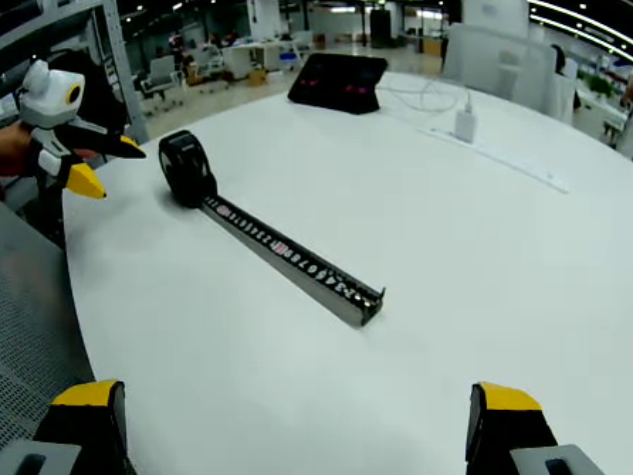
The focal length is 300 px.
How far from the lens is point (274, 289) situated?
229mm

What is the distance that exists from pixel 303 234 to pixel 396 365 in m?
0.147

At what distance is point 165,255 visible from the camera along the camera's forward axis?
265 millimetres

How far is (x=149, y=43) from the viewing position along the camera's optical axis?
4287 mm

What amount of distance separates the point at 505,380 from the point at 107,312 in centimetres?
31.7

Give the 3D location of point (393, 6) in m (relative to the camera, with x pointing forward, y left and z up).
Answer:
(4.585, -1.640, 4.634)

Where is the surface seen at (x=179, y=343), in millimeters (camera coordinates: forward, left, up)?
(192, 98, -78)

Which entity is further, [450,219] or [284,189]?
[284,189]

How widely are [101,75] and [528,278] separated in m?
1.322

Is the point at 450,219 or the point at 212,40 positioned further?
the point at 212,40

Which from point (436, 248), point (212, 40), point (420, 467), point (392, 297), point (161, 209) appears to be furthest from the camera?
point (212, 40)

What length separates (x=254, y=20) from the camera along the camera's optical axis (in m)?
4.755

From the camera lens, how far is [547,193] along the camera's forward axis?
0.311 metres

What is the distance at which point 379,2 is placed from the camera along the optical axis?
4.646 metres

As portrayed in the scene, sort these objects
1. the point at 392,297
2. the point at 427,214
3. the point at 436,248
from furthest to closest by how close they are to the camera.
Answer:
the point at 427,214
the point at 436,248
the point at 392,297

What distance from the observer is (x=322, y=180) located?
13.71 inches

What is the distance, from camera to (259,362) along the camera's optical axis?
0.599ft

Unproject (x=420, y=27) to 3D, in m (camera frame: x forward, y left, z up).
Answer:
(4.558, -2.103, 4.070)

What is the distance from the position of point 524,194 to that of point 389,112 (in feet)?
1.072

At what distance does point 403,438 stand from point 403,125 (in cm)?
47.8

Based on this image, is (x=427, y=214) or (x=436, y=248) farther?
(x=427, y=214)

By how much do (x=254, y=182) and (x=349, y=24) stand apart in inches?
251.14

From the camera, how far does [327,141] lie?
1.445 feet
